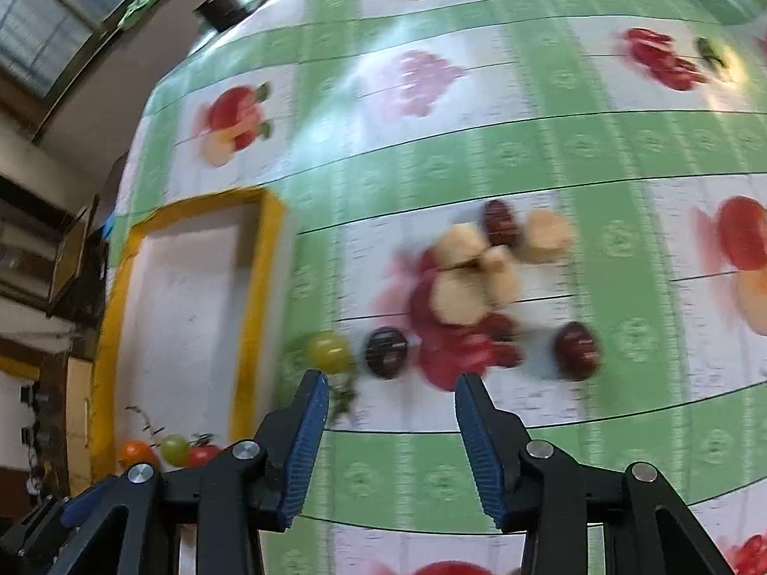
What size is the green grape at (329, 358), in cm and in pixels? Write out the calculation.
Actual size ≈ 2.5 cm
Edge pixels: (329, 331), (329, 373)
Size in the image = 373 − 331 = 42 px
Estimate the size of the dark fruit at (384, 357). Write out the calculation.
Actual size ≈ 2.8 cm
Edge pixels: (381, 378), (390, 327)
Size in the image = √((390 − 381)² + (378 − 327)²) = 52 px
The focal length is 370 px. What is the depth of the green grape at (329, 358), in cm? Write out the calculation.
Distance = focal length × actual size ÷ size in the image = 370 × 2.5 ÷ 42 = 22.0 cm
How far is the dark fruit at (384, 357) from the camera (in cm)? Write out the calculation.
Distance = focal length × actual size ÷ size in the image = 370 × 2.8 ÷ 52 = 19.9 cm
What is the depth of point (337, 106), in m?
0.30
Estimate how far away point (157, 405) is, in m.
0.26
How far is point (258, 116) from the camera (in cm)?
30.8
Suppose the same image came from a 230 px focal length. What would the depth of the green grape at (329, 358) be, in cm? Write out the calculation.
Distance = focal length × actual size ÷ size in the image = 230 × 2.5 ÷ 42 = 13.7 cm
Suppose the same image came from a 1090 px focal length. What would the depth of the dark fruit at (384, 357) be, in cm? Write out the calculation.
Distance = focal length × actual size ÷ size in the image = 1090 × 2.8 ÷ 52 = 58.7 cm
